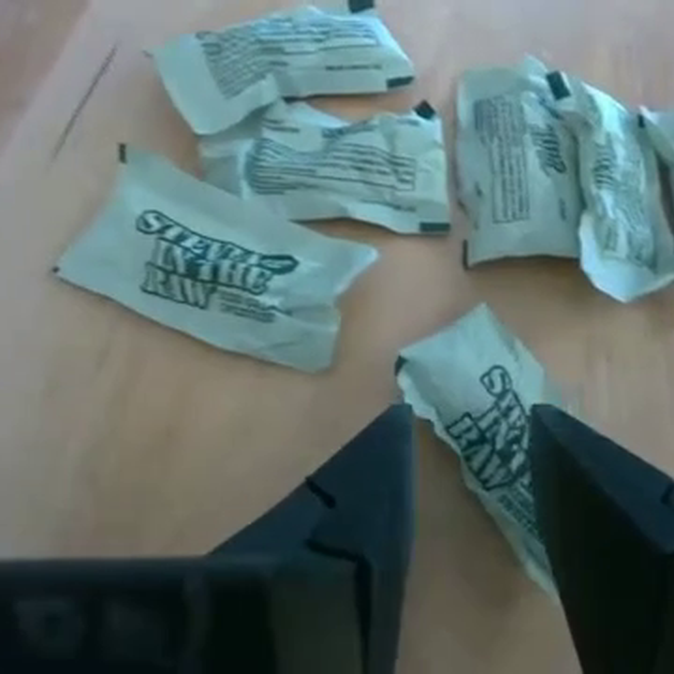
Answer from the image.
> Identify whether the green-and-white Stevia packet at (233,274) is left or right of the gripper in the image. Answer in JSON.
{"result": "left"}
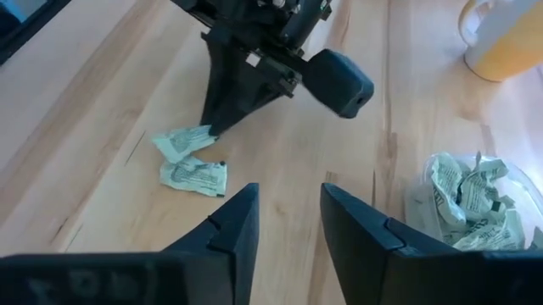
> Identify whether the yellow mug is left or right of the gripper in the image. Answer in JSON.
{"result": "right"}
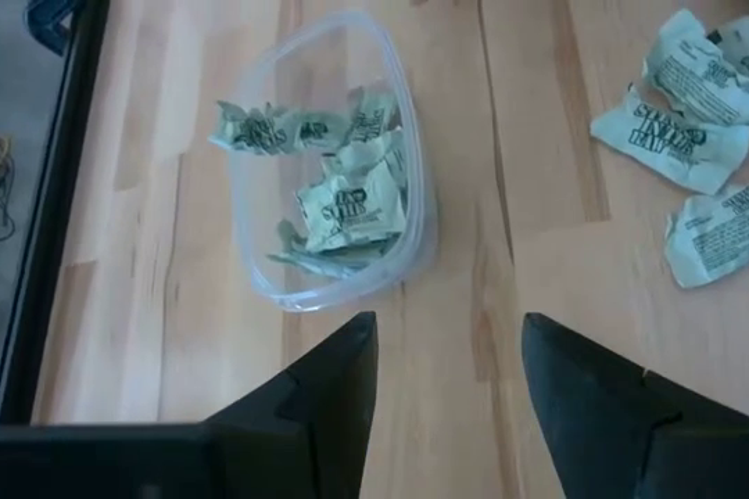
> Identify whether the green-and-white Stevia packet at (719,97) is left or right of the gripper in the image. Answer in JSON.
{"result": "right"}
